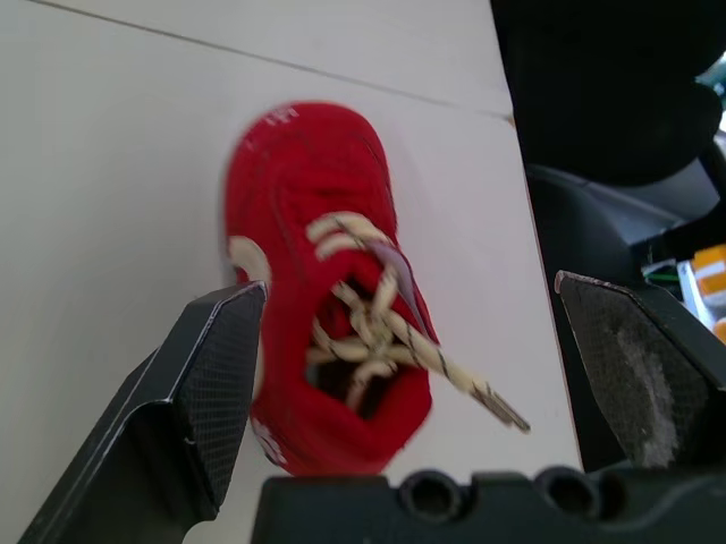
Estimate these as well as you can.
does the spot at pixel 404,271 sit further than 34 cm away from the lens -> no
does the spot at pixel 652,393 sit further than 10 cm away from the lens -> no
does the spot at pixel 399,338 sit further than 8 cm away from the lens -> yes
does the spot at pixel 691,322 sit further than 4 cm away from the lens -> yes
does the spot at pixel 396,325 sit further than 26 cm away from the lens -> no
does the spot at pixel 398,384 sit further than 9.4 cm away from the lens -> yes
